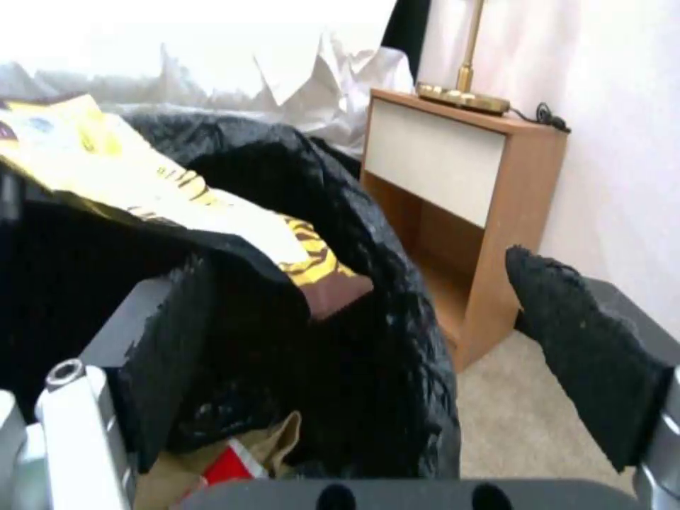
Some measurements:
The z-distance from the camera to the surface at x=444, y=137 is 79.3 cm.
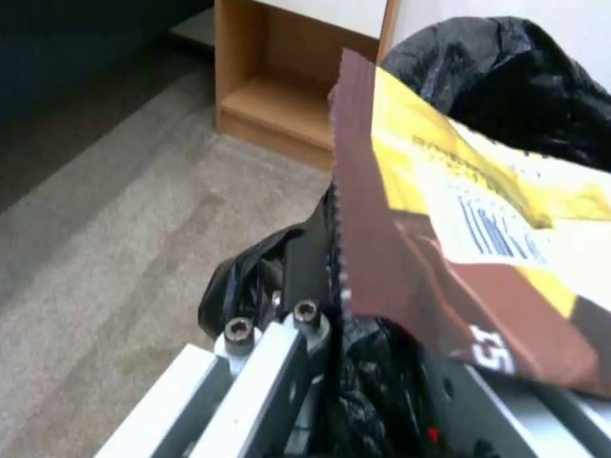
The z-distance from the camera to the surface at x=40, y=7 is 53.5 cm.
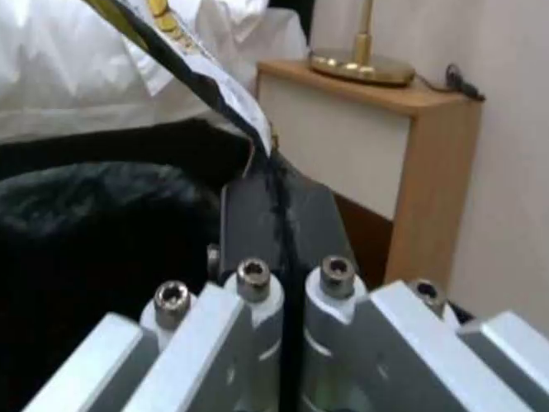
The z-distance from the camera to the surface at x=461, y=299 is 104.3 cm.
